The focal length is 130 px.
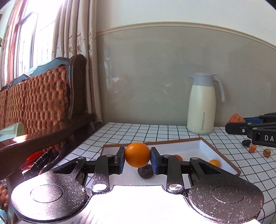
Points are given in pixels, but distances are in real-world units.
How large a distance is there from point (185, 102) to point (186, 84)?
0.096 meters

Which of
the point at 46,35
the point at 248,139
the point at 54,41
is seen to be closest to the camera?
the point at 248,139

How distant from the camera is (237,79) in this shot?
53.4cm

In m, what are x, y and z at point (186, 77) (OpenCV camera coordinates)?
(0.248, -0.216, 0.608)

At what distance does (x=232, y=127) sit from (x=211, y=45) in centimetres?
60.4

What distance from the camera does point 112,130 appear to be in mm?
615

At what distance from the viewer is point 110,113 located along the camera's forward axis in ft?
2.487

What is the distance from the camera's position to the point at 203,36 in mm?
518

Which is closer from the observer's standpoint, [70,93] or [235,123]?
[235,123]

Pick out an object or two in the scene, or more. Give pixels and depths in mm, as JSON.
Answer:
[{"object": "dark brown fruit", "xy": [145, 171], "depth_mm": 296}, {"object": "checked tablecloth", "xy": [138, 130], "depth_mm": 607}, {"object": "wooden wicker sofa", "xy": [43, 103], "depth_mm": 594}, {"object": "white shallow box", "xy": [203, 146], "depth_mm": 389}, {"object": "cream thermos jug", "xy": [203, 103], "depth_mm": 494}]

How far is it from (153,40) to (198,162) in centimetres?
67.4

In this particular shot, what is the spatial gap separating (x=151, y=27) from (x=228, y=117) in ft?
2.165

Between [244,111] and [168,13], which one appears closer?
[168,13]

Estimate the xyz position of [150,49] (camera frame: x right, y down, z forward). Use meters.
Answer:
(0.066, -0.364, 0.609)

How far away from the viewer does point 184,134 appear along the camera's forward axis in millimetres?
552

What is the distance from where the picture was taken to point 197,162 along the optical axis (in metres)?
0.089

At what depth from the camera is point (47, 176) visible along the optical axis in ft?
0.198

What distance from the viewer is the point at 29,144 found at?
0.282m
